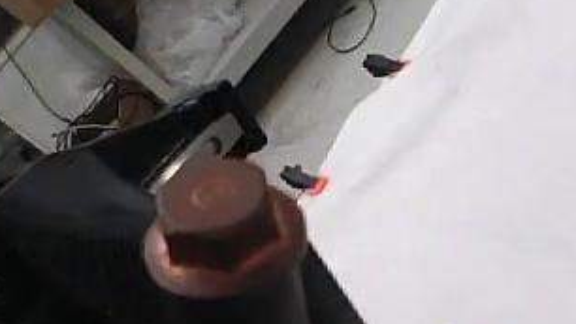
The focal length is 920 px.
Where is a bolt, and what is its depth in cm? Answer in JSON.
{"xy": [215, 206], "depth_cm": 11.5}
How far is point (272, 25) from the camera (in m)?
2.654
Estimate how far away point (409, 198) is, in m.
0.662
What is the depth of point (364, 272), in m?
0.647
